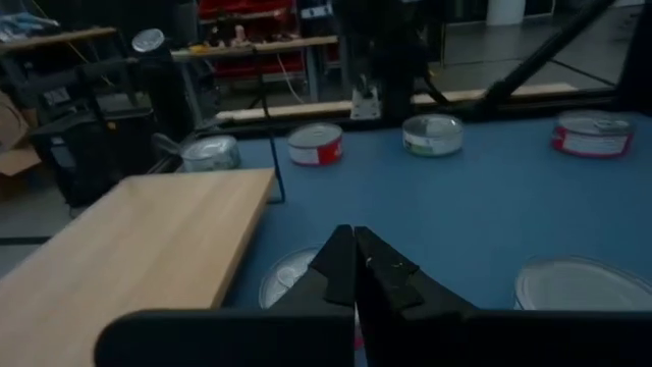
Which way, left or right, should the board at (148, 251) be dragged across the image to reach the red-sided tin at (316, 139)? right
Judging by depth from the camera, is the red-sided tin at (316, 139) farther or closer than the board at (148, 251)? farther
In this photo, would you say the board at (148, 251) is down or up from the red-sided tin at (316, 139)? down
